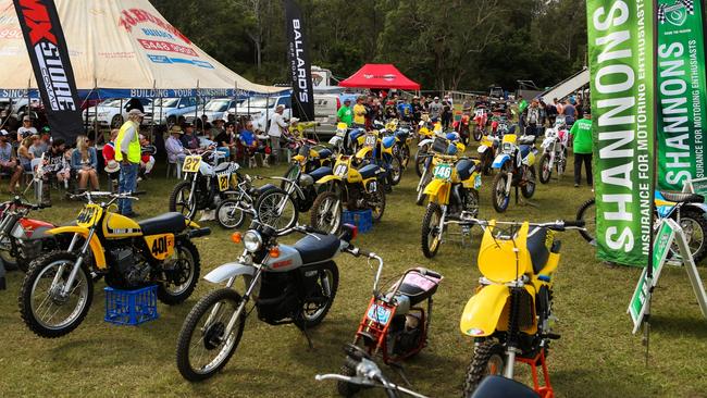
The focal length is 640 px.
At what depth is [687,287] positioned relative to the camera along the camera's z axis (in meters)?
6.62

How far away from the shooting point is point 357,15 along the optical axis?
60812mm

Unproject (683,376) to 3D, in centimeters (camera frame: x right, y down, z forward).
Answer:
(240, 130, 463)

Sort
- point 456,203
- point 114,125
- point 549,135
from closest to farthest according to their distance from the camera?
point 456,203
point 549,135
point 114,125

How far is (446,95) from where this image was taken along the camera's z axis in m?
46.1

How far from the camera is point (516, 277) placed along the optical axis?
382 cm

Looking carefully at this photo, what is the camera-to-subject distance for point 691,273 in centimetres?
531

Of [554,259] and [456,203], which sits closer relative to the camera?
[554,259]

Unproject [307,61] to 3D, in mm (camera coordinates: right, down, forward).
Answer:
(-1250, -3722, 17203)

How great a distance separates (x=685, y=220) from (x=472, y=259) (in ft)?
8.13

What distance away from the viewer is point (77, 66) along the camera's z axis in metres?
12.5

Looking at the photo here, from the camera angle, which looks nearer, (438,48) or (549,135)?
(549,135)

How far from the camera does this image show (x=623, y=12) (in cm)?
625

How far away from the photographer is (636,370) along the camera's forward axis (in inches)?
187

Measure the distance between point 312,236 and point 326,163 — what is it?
243 inches

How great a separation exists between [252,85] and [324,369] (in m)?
12.4

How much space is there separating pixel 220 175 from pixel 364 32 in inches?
2119

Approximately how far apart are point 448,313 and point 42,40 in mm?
8468

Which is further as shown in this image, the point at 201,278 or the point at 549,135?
the point at 549,135

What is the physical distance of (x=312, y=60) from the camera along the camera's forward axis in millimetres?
58719

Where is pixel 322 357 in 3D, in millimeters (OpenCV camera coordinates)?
(-239, 1219, 4898)

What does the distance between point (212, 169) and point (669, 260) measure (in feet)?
19.6

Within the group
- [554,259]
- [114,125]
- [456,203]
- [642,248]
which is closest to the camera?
[554,259]
